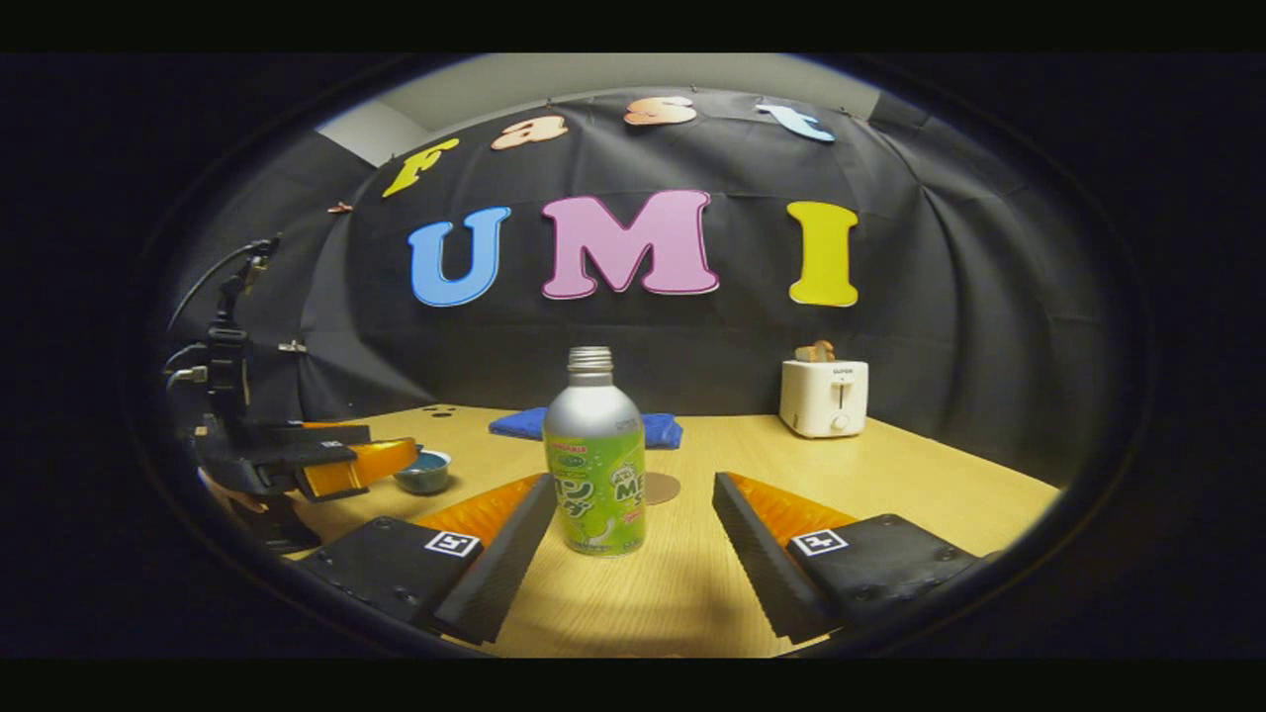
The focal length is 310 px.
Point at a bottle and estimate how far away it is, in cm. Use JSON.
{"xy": [590, 433], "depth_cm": 18.0}
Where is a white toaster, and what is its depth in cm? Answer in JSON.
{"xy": [824, 387], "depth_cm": 44.5}
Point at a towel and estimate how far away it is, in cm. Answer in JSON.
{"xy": [520, 426], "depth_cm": 56.0}
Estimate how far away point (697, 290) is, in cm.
61.4
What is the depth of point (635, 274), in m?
0.618
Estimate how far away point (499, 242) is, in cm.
62.9
